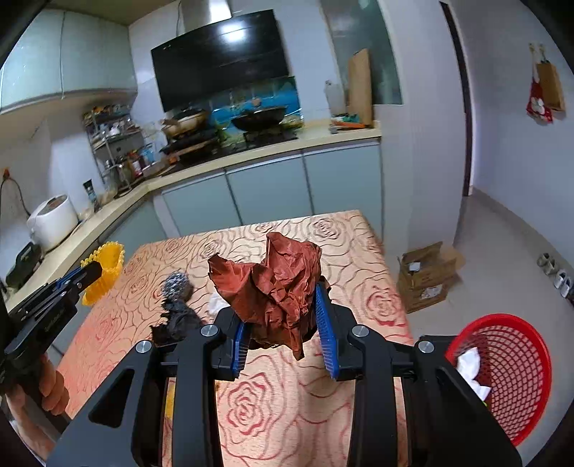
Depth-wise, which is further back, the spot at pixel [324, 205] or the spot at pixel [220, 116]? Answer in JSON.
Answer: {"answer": "spot at pixel [220, 116]"}
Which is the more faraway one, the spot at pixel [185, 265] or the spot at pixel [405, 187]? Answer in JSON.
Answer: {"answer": "spot at pixel [405, 187]"}
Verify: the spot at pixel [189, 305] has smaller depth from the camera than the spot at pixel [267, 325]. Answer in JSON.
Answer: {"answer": false}
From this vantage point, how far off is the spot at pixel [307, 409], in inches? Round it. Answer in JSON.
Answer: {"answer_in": 7}
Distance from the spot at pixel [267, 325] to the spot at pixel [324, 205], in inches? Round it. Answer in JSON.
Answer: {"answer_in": 40}
